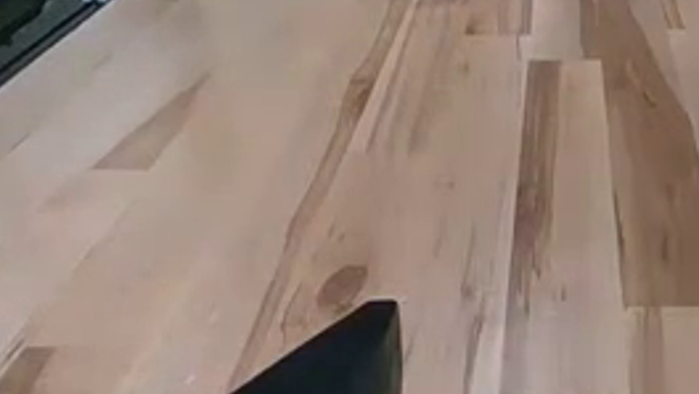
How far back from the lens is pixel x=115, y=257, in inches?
15.3 inches

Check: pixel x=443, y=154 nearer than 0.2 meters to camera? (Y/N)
N

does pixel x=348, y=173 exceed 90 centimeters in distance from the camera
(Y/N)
N

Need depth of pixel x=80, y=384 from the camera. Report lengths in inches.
12.8 inches

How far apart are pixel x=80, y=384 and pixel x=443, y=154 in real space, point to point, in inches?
7.7 inches

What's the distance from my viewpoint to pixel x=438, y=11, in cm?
59.6 centimeters

